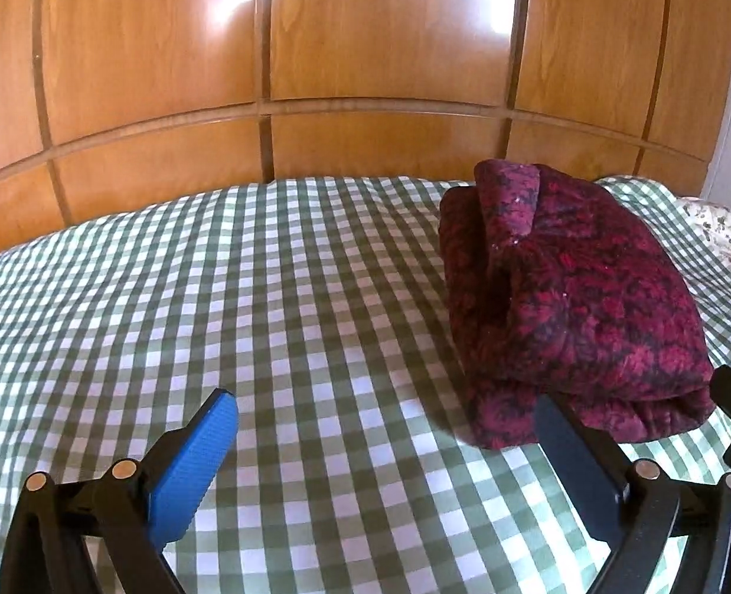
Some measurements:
Checking: how far is the spot at (x=432, y=348) from the spot at (x=661, y=367)? Give it in meters.
Answer: 0.186 m
The glossy wooden panelled wardrobe @ (x=327, y=35) farther than the green-and-white checked bedspread @ (x=245, y=312) by? Give it in meters.
Answer: 0.093 m
From where the camera is, is the spot at (x=661, y=367) the more distant one compared to the spot at (x=432, y=348)?
Answer: no
What's the range from the camera to the dark red patterned garment @ (x=570, y=305)? Give it in meters.
Answer: 0.177 m
